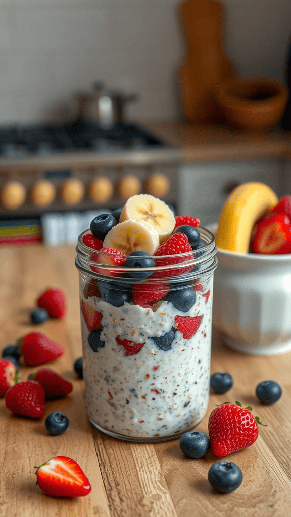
Physically, the halved strawberry near <62, 478> is about 3.4cm in length.
The estimated width of the strawberry near <232, 428> is 3.1cm.
The depth at the strawberry near <232, 428> is 47.1cm.
The width of the glass mason jar is 7.7cm.
The camera sees the glass mason jar at a depth of 46.8cm.
